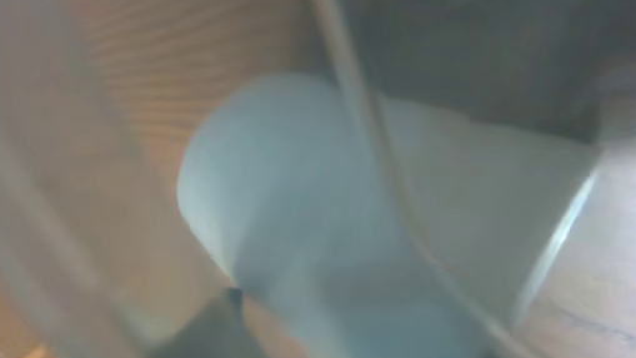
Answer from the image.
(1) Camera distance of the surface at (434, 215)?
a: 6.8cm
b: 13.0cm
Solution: b
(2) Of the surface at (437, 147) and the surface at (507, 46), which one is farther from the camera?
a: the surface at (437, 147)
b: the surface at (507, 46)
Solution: a
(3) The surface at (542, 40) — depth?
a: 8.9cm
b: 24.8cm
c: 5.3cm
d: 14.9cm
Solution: a
